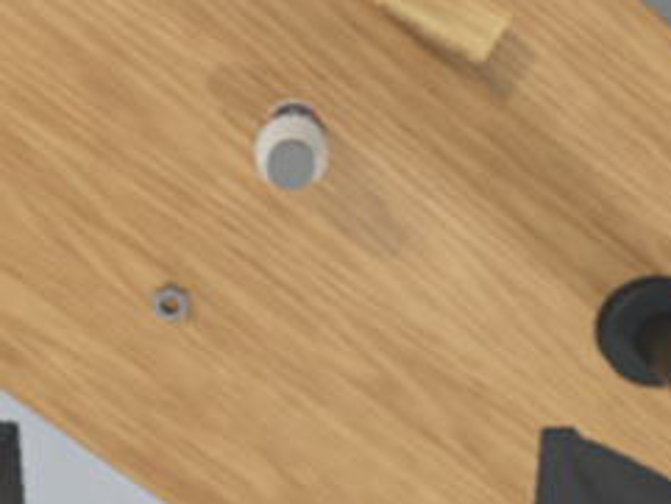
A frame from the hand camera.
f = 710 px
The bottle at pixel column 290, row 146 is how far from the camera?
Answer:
420 mm
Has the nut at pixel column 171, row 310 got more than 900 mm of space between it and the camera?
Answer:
nope
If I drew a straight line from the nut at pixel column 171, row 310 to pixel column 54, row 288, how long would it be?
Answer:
100 mm
